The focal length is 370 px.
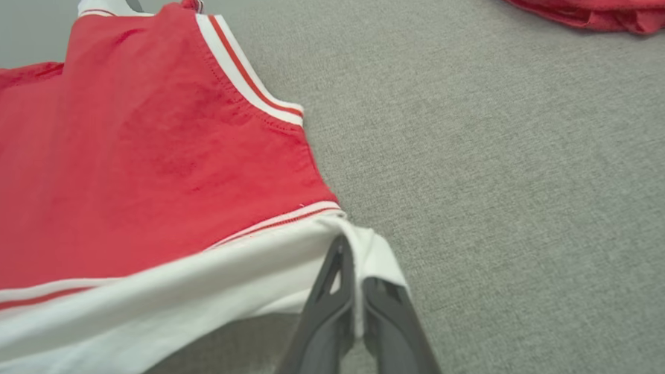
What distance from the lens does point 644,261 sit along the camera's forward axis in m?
0.124

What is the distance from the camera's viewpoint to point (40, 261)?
0.526 ft

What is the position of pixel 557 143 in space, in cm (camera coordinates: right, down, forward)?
(10.5, -2.0, 16.8)

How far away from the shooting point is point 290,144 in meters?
0.187

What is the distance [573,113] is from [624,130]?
0.078 ft

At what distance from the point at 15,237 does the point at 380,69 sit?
0.703 ft

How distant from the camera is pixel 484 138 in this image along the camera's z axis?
17.9 cm

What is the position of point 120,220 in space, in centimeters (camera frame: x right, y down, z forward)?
(-9.6, 1.6, 16.8)

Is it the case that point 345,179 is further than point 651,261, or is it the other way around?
point 345,179

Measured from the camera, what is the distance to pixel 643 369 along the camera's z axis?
0.339ft

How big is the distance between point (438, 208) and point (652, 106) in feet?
0.404

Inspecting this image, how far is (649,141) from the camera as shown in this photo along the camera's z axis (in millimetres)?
159

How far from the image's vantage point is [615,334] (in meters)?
0.111

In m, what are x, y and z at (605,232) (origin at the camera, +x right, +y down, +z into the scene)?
(0.104, 0.017, 0.134)

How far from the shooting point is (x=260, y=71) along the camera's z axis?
25.9 centimetres

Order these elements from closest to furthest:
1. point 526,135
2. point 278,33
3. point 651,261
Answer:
point 651,261
point 526,135
point 278,33

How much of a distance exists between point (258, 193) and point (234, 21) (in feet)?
0.792

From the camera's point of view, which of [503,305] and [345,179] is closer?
[503,305]

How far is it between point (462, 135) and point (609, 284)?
0.297 ft

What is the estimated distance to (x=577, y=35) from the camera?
0.231 meters

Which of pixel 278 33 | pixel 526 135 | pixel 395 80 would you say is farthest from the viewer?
pixel 278 33

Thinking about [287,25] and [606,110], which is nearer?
[606,110]

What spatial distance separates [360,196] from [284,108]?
0.070 metres
